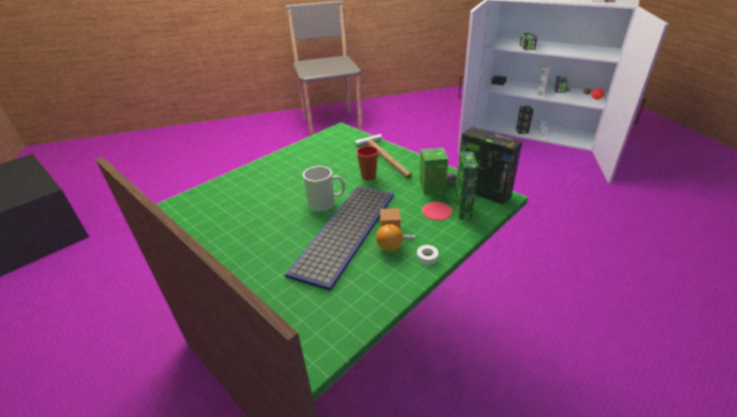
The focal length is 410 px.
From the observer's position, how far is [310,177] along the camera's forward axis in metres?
1.28

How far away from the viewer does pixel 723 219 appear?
213.0 cm

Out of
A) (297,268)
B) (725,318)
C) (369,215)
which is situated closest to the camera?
(297,268)

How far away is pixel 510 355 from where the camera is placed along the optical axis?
1.54 metres

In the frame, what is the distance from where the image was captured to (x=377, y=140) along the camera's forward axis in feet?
5.30

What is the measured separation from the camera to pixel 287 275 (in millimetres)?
1035

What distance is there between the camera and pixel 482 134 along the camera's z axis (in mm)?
1213

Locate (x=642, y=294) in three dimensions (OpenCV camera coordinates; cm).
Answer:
(119.3, 37.4, 174.7)

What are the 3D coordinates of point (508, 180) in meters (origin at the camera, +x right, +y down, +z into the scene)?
(0.413, -0.085, 1.197)

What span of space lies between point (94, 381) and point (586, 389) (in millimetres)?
1788

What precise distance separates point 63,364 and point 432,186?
5.139ft

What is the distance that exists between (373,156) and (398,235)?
366 millimetres

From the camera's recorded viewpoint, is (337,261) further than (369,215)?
No

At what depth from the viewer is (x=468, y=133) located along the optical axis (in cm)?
122.2

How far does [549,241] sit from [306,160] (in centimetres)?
130.7

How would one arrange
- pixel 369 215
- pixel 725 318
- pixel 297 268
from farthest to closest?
pixel 725 318
pixel 369 215
pixel 297 268

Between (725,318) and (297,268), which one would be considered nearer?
(297,268)

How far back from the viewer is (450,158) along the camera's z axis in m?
2.78

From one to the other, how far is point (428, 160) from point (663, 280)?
4.464 feet

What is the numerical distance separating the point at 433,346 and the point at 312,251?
76.9 cm

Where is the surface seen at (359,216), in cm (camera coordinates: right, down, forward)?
(-2.7, 2.2, 121.2)

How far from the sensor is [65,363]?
5.320 ft
